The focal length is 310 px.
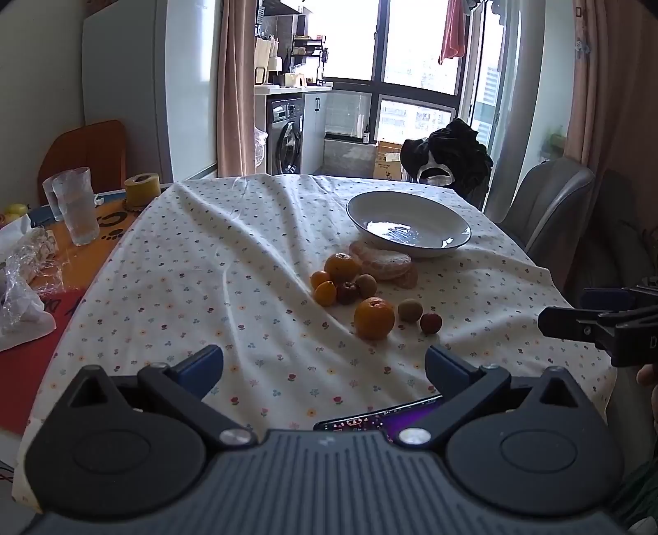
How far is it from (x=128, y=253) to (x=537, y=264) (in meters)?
1.273

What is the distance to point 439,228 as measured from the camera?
0.505 m

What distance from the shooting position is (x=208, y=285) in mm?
356

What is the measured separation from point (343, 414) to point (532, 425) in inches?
7.96

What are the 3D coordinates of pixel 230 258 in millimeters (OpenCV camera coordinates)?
(-130, -22, 404)

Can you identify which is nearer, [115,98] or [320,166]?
[115,98]

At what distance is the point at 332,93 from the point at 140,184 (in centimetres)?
269.8

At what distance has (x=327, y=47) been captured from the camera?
235.5 cm

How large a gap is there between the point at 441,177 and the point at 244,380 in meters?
1.348

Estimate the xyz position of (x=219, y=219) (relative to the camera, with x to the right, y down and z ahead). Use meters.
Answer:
(-0.173, -0.090, 0.475)

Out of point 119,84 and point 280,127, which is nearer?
point 119,84

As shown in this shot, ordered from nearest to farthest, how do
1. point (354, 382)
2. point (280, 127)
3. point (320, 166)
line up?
point (354, 382) → point (280, 127) → point (320, 166)

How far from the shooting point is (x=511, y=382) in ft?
0.262

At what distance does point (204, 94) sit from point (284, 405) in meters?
1.273

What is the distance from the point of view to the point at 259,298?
1.143ft

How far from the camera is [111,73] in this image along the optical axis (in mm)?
786

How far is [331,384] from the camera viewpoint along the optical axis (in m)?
0.261

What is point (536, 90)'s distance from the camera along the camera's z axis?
960 millimetres

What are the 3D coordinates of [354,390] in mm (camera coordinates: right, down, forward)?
(26, 103, 256)

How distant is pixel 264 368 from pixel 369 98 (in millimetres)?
3004

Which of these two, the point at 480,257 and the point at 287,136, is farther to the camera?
the point at 287,136

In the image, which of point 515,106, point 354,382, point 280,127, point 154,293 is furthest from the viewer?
point 280,127

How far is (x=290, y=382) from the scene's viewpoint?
0.848ft
